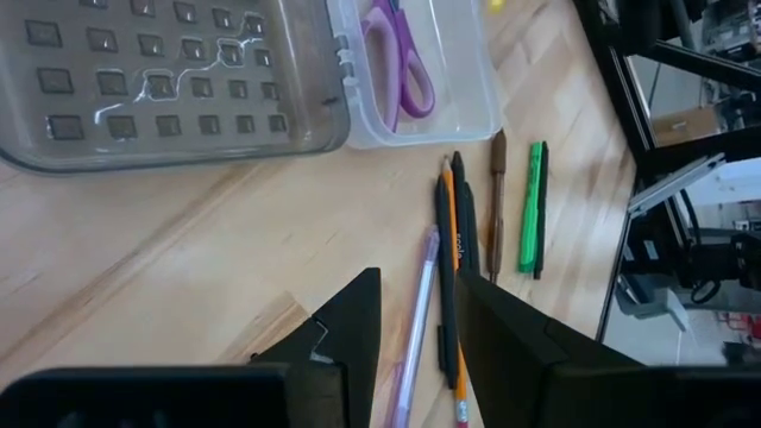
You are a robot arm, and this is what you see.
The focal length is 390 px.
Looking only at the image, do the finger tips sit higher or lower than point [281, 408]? In the image, the finger tips appear higher than point [281, 408].
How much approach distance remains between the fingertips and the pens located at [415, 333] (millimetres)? 107 millimetres more.
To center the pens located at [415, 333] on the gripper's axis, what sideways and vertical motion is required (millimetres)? It's 10 millimetres to the right and 96 millimetres down.
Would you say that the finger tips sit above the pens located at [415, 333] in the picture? Yes.
